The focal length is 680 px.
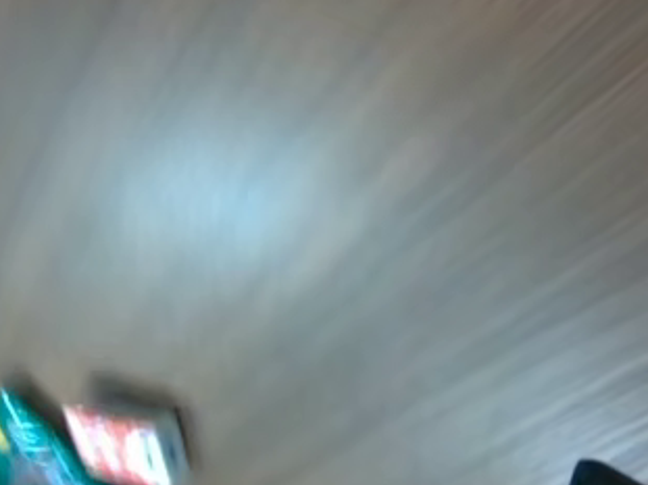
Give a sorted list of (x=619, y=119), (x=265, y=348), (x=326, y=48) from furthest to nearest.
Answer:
(x=265, y=348)
(x=326, y=48)
(x=619, y=119)

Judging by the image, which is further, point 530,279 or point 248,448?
point 248,448

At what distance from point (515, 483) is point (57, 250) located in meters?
0.283

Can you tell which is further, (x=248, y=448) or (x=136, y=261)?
(x=248, y=448)

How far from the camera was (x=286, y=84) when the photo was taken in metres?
0.291

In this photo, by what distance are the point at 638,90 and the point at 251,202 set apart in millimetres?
167

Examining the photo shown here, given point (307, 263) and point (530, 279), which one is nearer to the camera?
point (530, 279)

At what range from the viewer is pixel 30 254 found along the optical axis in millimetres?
402

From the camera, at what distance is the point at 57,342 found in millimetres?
432

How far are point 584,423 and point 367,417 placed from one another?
0.104 m

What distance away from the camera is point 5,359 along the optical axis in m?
0.462

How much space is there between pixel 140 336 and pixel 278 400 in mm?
92

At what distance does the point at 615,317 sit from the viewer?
28.9 cm

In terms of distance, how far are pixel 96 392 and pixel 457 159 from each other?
0.961 ft

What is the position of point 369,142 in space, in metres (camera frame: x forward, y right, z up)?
(0.291, 0.018, 0.042)

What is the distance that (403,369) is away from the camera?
0.340 metres

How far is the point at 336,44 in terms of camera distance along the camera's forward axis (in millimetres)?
276

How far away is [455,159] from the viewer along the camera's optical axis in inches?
11.08

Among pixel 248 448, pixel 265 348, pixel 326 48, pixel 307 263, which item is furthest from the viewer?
pixel 248 448

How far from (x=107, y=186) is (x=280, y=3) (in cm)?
14.3

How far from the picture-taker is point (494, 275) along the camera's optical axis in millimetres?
299

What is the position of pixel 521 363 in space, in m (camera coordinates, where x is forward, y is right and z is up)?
(0.314, 0.087, -0.054)

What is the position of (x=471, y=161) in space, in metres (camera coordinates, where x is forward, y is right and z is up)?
(0.280, 0.058, 0.033)
